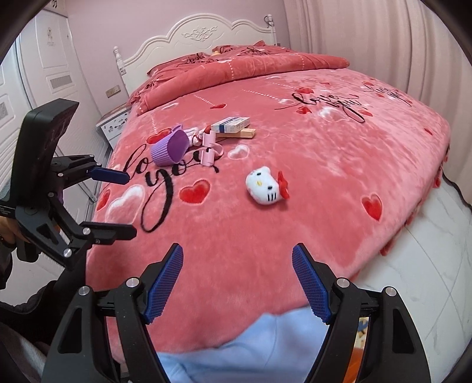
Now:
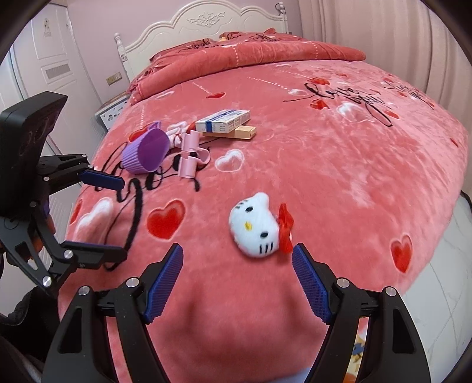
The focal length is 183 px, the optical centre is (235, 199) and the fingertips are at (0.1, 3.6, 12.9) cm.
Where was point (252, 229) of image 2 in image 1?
[262, 184]
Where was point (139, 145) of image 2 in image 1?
[168, 142]
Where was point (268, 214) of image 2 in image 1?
[271, 177]
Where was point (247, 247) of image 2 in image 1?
[259, 196]
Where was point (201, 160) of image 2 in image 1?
[217, 152]
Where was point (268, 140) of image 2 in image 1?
[265, 137]
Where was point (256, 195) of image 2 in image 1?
[262, 168]
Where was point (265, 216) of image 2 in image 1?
[269, 178]
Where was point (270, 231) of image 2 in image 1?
[273, 186]
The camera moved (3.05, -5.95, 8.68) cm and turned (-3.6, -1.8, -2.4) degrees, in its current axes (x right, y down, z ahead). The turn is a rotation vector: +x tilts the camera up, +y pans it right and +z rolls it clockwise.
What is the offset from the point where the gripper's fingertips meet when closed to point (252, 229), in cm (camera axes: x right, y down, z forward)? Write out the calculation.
Match in image 1: (262, 184)
Lens distortion: small
With the camera's turn undone = (262, 184) rotated by (3.6, 1.8, 2.4) degrees = (269, 174)
Shift in y = 174 - 229 = -55 px
Pixels from centre = 174 - 199 = -25 px
Depth = (focal length * move down - pixels from centre * move ahead) / shift = (183 * (-5.95) - (-25) * 8.68) / (-55) = (-1088.85 - (-217)) / (-55) = -871.85 / (-55) = 15.9 cm
Right of the camera = (x - centre x) * depth / focal length = (252 - 235) * 15.9 / 183 = 1.5 cm
Down from the camera = (y - centre y) * depth / focal length = (229 - 199) * 15.9 / 183 = 2.6 cm
Offset = (right, down, depth) - fingertips = (1.5, 2.6, 15.9) - (0.1, 3.6, 12.9) = (1.4, -1.0, 3.0) cm
If I closed now, would that point be between the fingertips? no
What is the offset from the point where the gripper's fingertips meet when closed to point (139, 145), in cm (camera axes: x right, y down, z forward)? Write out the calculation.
Match in image 1: (168, 142)
Lens distortion: too large to triangulate
Estimated depth: about 24.6 cm
Right of the camera: about -14.7 cm
Down from the camera: about -8.4 cm
Offset = (right, down, depth) - fingertips = (-14.7, -8.4, 24.6) - (0.1, 3.6, 12.9) = (-14.8, -12.0, 11.7) cm
If I closed now, would that point be between the fingertips? no
